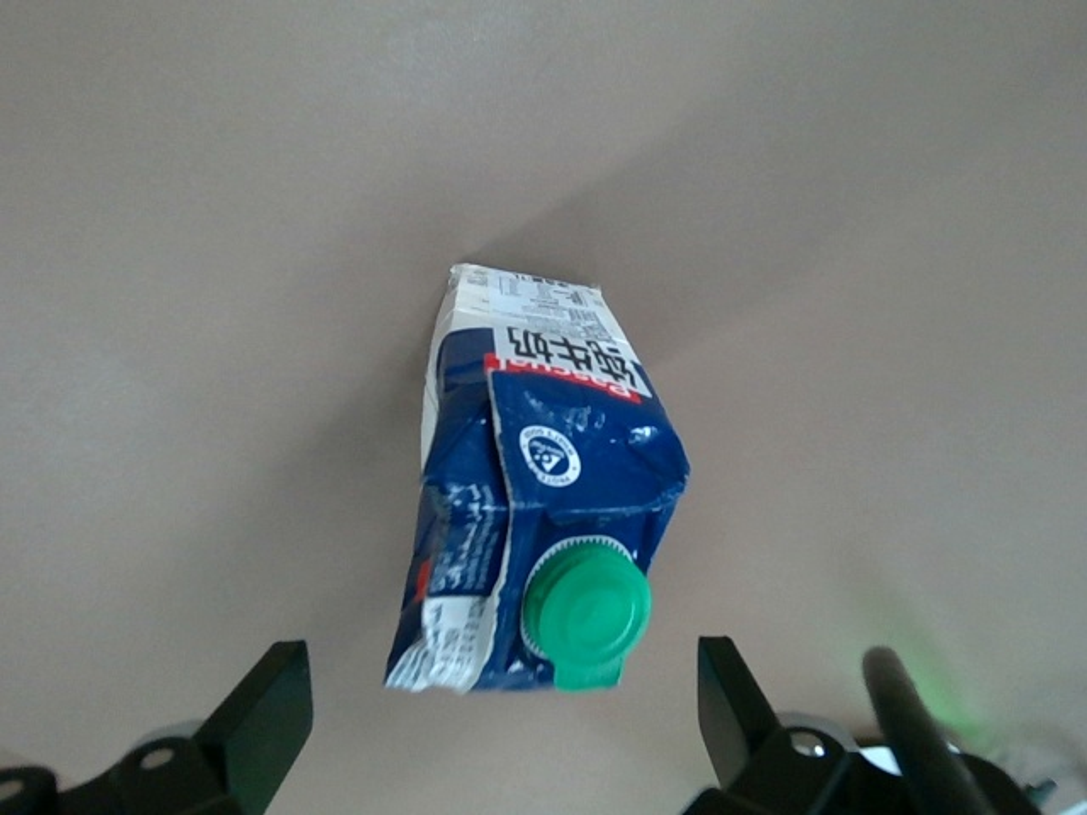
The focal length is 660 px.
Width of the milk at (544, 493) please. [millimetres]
65 millimetres

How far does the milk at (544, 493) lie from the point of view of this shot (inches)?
6.1 inches

